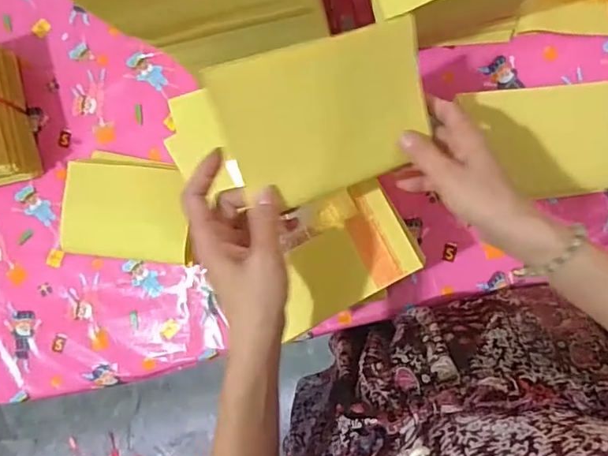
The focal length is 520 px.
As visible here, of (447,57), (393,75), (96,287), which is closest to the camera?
(393,75)

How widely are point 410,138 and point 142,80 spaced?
41.0cm

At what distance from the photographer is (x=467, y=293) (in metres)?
0.600

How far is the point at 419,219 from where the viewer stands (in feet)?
2.013

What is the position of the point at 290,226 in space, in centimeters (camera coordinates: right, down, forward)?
(-0.9, -0.2, 42.8)

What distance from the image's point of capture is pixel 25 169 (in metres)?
0.665

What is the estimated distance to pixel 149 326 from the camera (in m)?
0.671

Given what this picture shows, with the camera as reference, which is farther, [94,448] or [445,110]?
[94,448]

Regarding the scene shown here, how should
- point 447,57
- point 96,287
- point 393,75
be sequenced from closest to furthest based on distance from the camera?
point 393,75, point 447,57, point 96,287

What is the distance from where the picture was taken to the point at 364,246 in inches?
19.39

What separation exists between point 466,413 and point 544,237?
13.7 cm

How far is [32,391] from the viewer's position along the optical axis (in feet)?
2.271

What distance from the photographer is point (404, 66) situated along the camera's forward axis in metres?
0.399

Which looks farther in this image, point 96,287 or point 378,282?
point 96,287

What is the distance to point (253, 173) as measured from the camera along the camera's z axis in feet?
1.313

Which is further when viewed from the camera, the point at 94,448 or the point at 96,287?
the point at 94,448

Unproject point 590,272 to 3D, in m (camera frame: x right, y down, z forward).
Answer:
(0.204, 0.031, 0.352)

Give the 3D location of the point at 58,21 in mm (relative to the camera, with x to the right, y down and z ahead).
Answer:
(-304, -261, 694)

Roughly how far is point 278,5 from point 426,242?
313 millimetres

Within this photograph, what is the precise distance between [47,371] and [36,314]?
0.238 feet

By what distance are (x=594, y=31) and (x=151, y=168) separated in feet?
1.859

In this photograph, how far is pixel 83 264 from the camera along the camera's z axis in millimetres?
685

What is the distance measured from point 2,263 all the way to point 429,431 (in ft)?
1.955
